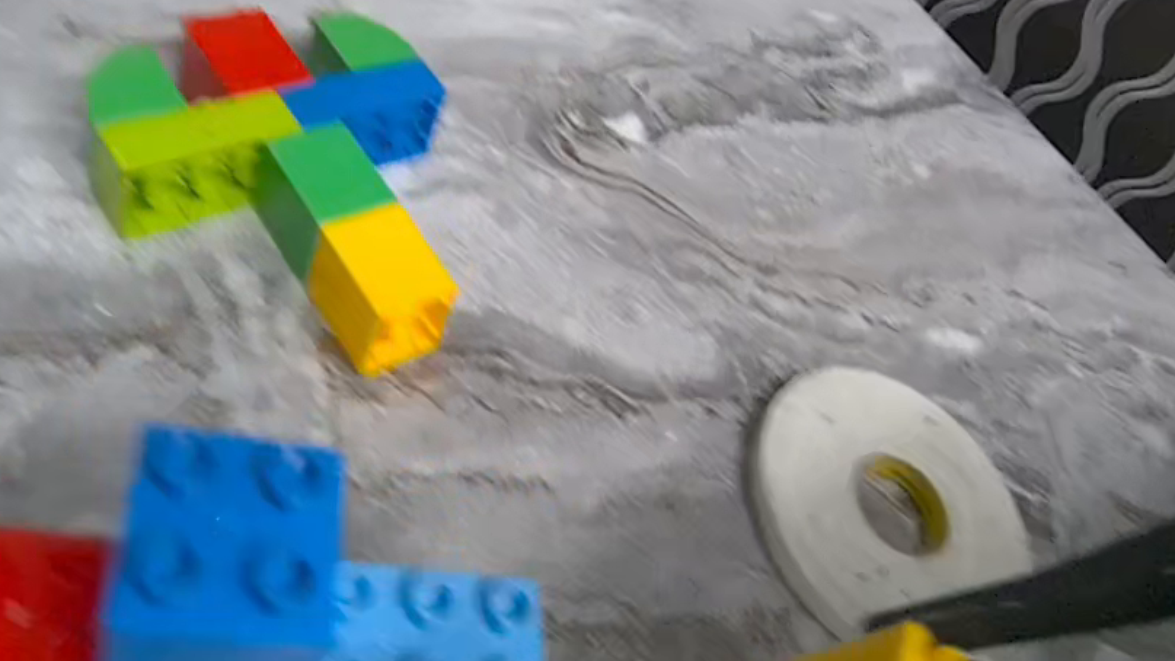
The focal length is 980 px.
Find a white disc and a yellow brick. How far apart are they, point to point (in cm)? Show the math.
White disc: pixel (856, 434), depth ≈ 39.1 cm
Yellow brick: pixel (380, 289), depth ≈ 31.6 cm
Difference in the image plane ≈ 18.4 cm
Depth difference = 39.1 - 31.6 = 7.5 cm
Distance = √(difference in the image plane² + depth difference²) = √(18.4² + 7.5²) = 19.9 cm
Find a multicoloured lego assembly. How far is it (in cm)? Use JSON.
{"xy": [206, 652], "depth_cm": 14.2}
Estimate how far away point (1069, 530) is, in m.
0.419
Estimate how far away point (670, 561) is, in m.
0.339
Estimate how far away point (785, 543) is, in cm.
35.0
